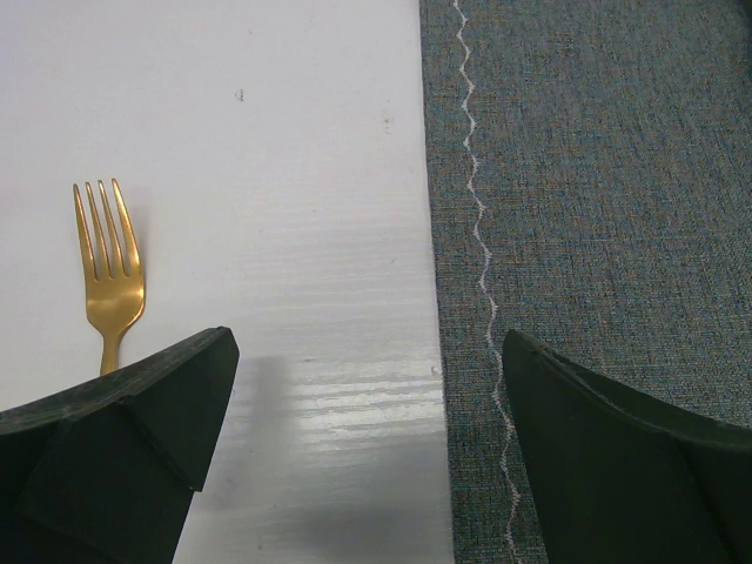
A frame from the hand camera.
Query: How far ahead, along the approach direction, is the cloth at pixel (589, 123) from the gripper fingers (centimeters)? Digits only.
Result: 11.7
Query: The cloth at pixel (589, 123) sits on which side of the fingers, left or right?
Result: right
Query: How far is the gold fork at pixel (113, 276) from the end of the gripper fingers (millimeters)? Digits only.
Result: 123
